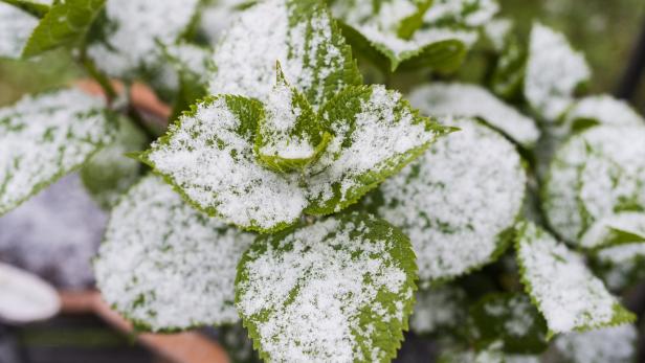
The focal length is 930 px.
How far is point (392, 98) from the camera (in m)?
0.364
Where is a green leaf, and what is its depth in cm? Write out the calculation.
Position in the image: (226, 166)
Opposite edges: (176, 122), (291, 223)
Size in the image = √((291 − 176)² + (223 − 122)²) = 153 px
True size ≈ 6.0 cm
Depth = focal length × true size / size in the image = 930 × 6.0 / 153 = 36.5 cm
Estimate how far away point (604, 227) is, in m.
0.436
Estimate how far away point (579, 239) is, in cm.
45.1
